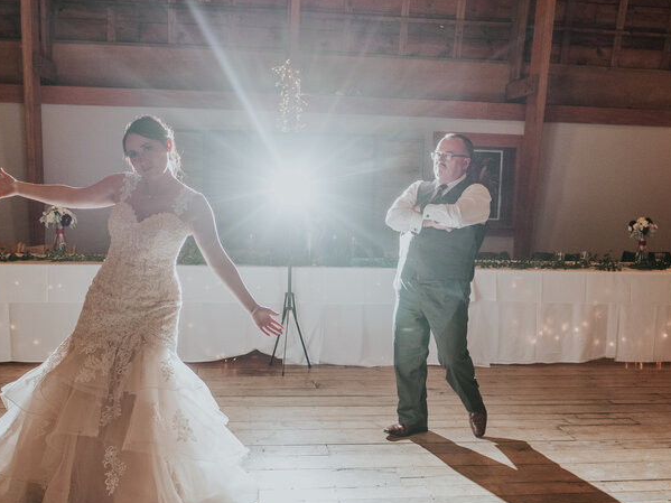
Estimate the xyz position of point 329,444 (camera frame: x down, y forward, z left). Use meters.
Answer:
(1.07, 3.34, 0.03)

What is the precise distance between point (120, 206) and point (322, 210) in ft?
14.5

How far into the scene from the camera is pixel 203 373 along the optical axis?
14.8 ft

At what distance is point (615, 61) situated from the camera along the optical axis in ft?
25.2

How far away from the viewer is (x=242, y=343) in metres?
4.82

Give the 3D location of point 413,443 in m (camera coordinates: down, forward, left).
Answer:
(1.08, 3.40, -0.44)

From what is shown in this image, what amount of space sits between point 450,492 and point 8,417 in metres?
2.01

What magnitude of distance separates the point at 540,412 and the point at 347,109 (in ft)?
14.1

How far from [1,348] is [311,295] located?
2395 millimetres

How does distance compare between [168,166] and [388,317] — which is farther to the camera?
[388,317]

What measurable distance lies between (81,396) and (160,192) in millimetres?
868

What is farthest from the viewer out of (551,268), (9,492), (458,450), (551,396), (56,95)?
(56,95)

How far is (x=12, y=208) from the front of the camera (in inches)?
266

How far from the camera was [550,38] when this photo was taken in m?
6.43

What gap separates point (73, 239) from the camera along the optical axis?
6778 millimetres

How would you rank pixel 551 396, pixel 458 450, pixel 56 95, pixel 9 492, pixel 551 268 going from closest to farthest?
1. pixel 9 492
2. pixel 458 450
3. pixel 551 396
4. pixel 551 268
5. pixel 56 95

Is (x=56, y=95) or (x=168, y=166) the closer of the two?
(x=168, y=166)

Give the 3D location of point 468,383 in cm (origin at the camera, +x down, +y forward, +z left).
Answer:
(76, 345, -76)

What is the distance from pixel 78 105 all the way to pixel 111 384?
17.3ft

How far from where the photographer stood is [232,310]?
15.6 ft

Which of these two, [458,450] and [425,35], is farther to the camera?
[425,35]

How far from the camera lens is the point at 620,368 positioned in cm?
507

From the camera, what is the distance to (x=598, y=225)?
751cm
